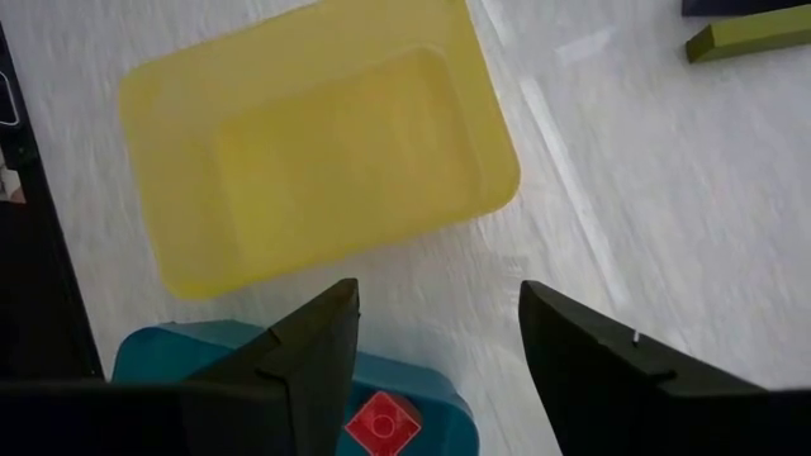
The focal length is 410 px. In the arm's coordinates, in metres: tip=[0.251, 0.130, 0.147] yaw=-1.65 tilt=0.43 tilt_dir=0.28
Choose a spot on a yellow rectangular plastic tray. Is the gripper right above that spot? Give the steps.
Yellow rectangular plastic tray: at (317, 132)
Where the gripper would land: (461, 269)
Gap right in the picture ≈ -0.094 m
Gap up in the picture ≈ 0.090 m
Picture right, in the arm's axes = (cos(yaw), sin(yaw)) = (cos(-1.65), sin(-1.65)) = (-0.079, -0.997)
Picture up, in the arm's axes = (-sin(yaw), cos(yaw)) = (0.997, -0.079)
Move = gap right × picture right + gap up × picture up = -0.094 × (-0.079, -0.997) + 0.090 × (0.997, -0.079) = (0.097, 0.087) m
Goal = tip + move = (0.251, 0.130) + (0.097, 0.087) = (0.348, 0.217) m
Distance to move = √(0.097² + 0.087²) = 0.130 m
Lined up (within 0.02 m)? 0.130 ≥ 0.02, so no
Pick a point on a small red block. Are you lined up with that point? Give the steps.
Small red block: at (384, 426)
Where the gripper would land: (461, 269)
Gap right in the picture ≈ -0.041 m
Gap up in the picture ≈ -0.085 m
Picture right, in the arm's axes = (cos(yaw), sin(yaw)) = (cos(-1.65), sin(-1.65)) = (-0.079, -0.997)
Picture up, in the arm's axes = (-sin(yaw), cos(yaw)) = (0.997, -0.079)
Move = gap right × picture right + gap up × picture up = -0.041 × (-0.079, -0.997) + (-0.085) × (0.997, -0.079) = (-0.082, 0.048) m
Goal = tip + move = (0.251, 0.130) + (-0.082, 0.048) = (0.169, 0.178) m
Distance to move = √((-0.082)² + 0.048²) = 0.095 m
Lined up (within 0.02 m)? 0.095 ≥ 0.02, so no
